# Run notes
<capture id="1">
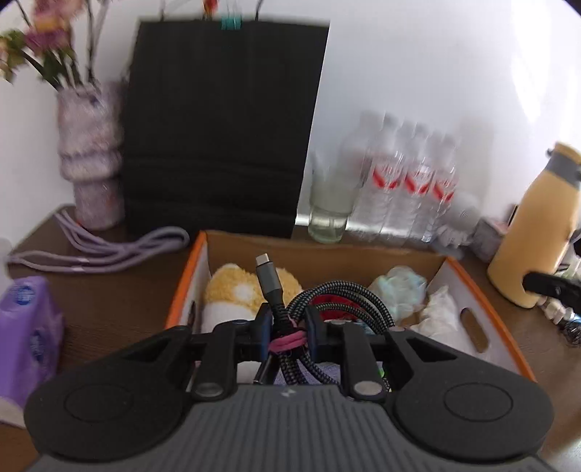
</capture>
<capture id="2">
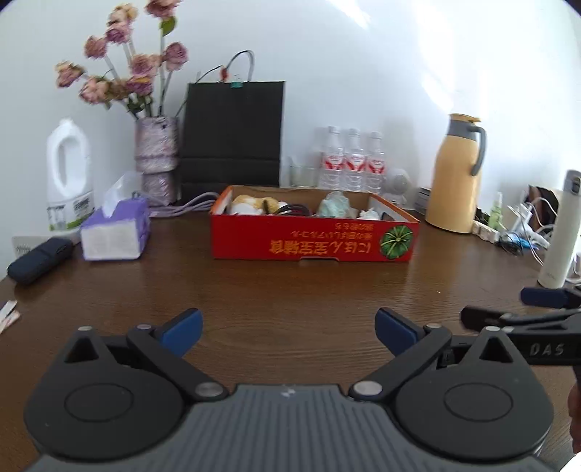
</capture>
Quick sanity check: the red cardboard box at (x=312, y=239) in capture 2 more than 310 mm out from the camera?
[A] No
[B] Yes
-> [B]
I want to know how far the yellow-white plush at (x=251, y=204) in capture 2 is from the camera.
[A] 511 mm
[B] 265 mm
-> [A]
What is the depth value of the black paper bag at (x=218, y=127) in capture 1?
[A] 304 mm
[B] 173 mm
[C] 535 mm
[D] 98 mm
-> [A]
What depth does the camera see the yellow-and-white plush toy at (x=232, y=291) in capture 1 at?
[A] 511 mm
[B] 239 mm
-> [B]
